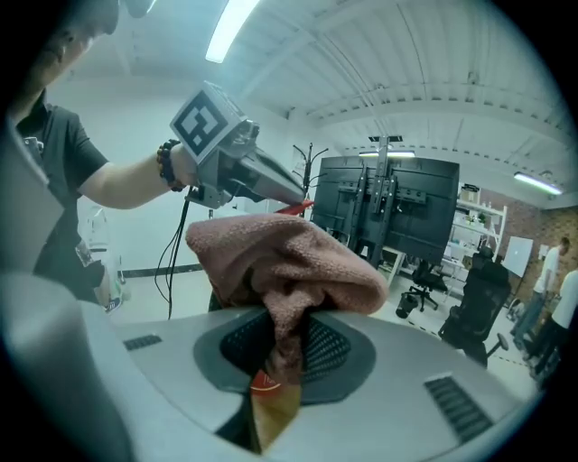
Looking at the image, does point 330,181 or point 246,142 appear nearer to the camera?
point 246,142

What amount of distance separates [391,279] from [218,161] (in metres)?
2.681

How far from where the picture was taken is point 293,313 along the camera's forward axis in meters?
0.082

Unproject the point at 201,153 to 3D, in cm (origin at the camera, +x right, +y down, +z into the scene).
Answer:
(-9.7, -8.5, 12.7)

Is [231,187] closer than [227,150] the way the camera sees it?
No

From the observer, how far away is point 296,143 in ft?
7.512

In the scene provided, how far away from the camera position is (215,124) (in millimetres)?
111

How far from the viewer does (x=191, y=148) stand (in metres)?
0.124

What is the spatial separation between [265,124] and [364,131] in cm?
210.8

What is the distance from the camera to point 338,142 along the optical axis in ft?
10.478

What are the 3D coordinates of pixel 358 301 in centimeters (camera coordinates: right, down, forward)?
(5.3, 5.5, 8.9)

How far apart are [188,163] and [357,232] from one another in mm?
1082

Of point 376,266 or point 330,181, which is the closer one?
point 376,266

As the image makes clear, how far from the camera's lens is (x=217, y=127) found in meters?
0.113

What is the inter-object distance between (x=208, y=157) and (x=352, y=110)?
2.888 metres

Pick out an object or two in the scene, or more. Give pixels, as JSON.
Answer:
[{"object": "cloth", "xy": [279, 257]}]

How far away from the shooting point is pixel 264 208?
1749 millimetres

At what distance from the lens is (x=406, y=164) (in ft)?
2.460
